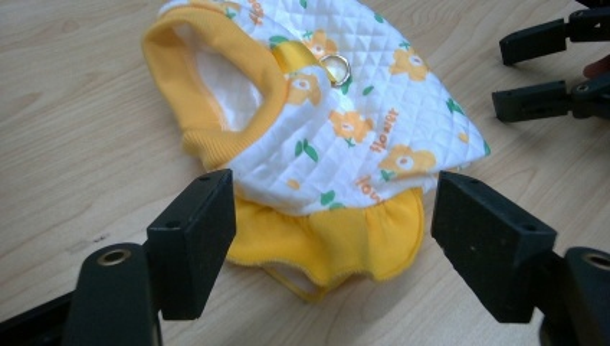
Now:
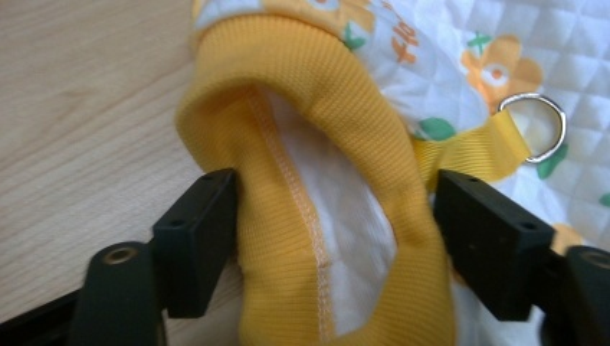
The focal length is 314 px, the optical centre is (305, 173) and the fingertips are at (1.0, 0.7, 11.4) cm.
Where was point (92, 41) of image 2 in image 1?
[102, 50]
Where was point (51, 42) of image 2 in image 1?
[78, 51]
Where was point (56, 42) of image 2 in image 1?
[81, 51]
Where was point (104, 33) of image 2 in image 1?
[108, 46]
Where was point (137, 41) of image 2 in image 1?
[127, 49]
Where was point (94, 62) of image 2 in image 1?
[103, 59]
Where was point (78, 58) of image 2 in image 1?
[94, 58]
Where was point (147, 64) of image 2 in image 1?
[133, 59]
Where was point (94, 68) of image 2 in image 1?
[102, 62]
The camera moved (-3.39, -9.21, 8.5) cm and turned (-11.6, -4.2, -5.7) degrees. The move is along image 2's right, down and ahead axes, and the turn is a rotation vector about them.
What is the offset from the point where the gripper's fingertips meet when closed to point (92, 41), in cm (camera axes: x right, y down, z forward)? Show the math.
Match in image 1: (102, 50)
Lens distortion: small
Without the rotation = (102, 50) rotated by (11.6, 4.2, 5.7) degrees = (130, -44)
Parallax in y = -44 - 41 = -85 px
Pixels from centre = -44 - 173 = -217 px
Depth = (focal length * move down - pixels from centre * move ahead) / parallax = (314 * (-9.21) - (-217) * 8.5) / (-85) = (-2891.94 - (-1844.5)) / (-85) = -1047.44 / (-85) = 12.3 cm
Right of the camera = (x - centre x) * depth / focal length = (92 - 305) * 12.3 / 314 = -8.3 cm
Down from the camera = (y - centre y) * depth / focal length = (41 - 173) * 12.3 / 314 = -5.2 cm
Offset = (right, down, depth) - fingertips = (-8.3, -5.2, 12.3) - (1.0, 0.7, 11.4) = (-9.3, -5.9, 0.9) cm
Is that point where the fingertips would close? no
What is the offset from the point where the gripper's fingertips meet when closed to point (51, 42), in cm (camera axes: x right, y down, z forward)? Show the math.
Match in image 1: (78, 51)
Lens distortion: small
Without the rotation = (78, 51) rotated by (11.6, 4.2, 5.7) degrees = (105, -44)
Parallax in y = -44 - 42 = -86 px
Pixels from centre = -44 - 173 = -217 px
Depth = (focal length * move down - pixels from centre * move ahead) / parallax = (314 * (-9.21) - (-217) * 8.5) / (-86) = (-2891.94 - (-1844.5)) / (-86) = -1047.44 / (-86) = 12.2 cm
Right of the camera = (x - centre x) * depth / focal length = (51 - 305) * 12.2 / 314 = -9.9 cm
Down from the camera = (y - centre y) * depth / focal length = (42 - 173) * 12.2 / 314 = -5.1 cm
Offset = (right, down, depth) - fingertips = (-9.9, -5.1, 12.2) - (1.0, 0.7, 11.4) = (-10.9, -5.8, 0.8) cm
Is that point where the fingertips would close? no
